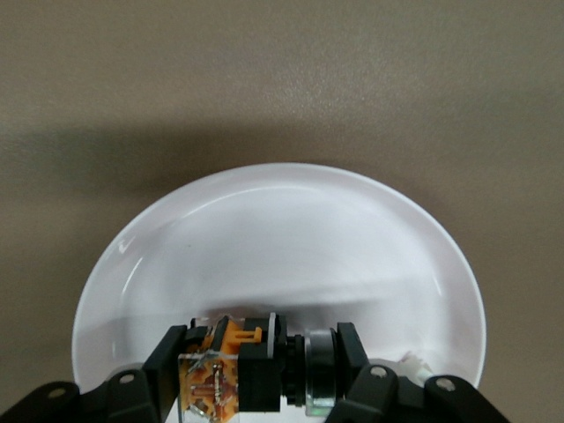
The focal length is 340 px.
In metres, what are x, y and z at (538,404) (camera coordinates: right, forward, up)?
(0.141, 0.188, -0.106)

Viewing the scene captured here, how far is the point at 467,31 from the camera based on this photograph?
0.453ft

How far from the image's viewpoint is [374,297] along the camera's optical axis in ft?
0.530

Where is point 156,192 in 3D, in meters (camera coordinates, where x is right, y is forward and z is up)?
(-0.055, 0.148, 0.009)

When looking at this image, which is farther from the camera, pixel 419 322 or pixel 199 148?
pixel 419 322

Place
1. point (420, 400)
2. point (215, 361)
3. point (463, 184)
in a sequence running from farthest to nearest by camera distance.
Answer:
point (463, 184) → point (215, 361) → point (420, 400)

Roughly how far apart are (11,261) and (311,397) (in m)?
0.143

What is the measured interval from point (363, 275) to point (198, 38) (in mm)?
123

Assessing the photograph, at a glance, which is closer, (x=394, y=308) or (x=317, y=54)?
(x=317, y=54)

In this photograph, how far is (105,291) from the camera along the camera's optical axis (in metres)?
0.148

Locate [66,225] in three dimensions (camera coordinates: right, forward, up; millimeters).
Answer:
(-95, 148, -5)

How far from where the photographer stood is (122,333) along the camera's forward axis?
6.22 inches

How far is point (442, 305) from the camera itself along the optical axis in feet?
0.523

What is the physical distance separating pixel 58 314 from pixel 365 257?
0.477ft

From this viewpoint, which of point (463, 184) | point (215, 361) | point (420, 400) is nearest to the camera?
point (420, 400)

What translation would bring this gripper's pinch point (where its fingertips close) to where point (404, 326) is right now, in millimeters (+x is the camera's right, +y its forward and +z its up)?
(70, 2, 4)

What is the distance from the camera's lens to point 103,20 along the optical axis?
130 millimetres

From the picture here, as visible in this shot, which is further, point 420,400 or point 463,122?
point 463,122

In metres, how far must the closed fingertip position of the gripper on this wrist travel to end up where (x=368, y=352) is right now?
0.054

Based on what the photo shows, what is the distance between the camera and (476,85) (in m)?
0.144

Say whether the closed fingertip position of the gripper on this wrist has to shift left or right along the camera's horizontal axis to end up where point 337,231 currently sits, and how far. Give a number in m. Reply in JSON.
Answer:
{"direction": "right", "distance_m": 0.034}

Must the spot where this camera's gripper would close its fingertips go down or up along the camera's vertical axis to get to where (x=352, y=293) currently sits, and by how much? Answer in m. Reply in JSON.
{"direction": "up", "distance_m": 0.021}

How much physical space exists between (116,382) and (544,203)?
19.2cm

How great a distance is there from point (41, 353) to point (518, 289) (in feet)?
0.775

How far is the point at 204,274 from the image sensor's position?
15.4 centimetres

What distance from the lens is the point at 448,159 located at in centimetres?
15.1

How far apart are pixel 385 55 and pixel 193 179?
9.5cm
